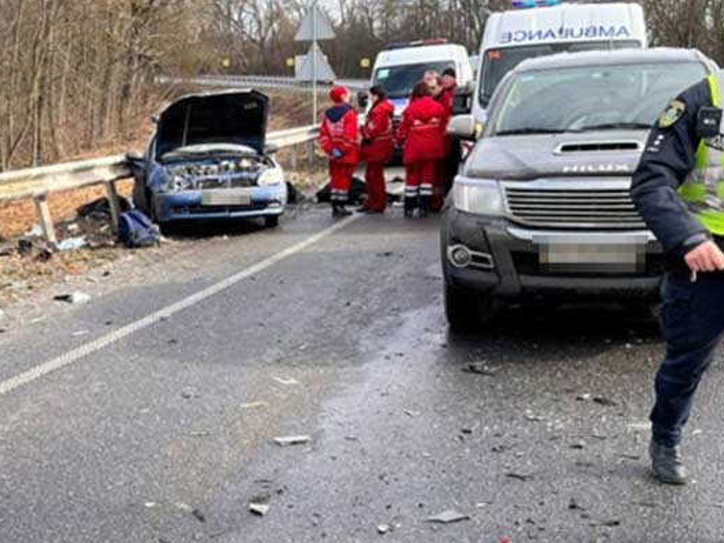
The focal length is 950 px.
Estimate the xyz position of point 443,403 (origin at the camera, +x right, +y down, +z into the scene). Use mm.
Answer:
(425, 687, 4919)

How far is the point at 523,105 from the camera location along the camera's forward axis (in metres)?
6.95

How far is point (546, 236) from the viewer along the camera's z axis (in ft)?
18.2

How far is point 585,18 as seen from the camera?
12189mm

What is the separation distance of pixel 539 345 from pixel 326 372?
4.59ft

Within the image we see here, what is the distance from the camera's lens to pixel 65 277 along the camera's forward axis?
8785 mm

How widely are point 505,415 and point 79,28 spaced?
22.8 meters

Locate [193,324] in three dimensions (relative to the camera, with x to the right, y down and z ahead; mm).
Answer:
(-1203, 381, 6813)

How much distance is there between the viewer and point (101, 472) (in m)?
4.17

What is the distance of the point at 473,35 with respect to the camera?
62.3 meters

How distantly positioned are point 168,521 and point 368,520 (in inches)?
30.4

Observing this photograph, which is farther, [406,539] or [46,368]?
[46,368]

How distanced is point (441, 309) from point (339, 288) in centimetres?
117

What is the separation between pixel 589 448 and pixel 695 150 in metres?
1.48

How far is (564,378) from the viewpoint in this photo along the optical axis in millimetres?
5241

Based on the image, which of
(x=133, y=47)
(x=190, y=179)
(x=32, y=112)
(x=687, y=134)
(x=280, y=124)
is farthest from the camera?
(x=280, y=124)

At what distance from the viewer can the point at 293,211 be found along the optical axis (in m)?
13.3

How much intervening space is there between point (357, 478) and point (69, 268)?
234 inches

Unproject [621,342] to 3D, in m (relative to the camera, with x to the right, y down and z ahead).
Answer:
(1.63, 0.45, 5.88)

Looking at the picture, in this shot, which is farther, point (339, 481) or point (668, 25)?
point (668, 25)

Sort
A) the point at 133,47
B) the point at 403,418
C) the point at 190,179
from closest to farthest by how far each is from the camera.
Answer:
the point at 403,418, the point at 190,179, the point at 133,47

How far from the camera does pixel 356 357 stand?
5.83 m

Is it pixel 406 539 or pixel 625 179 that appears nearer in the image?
pixel 406 539
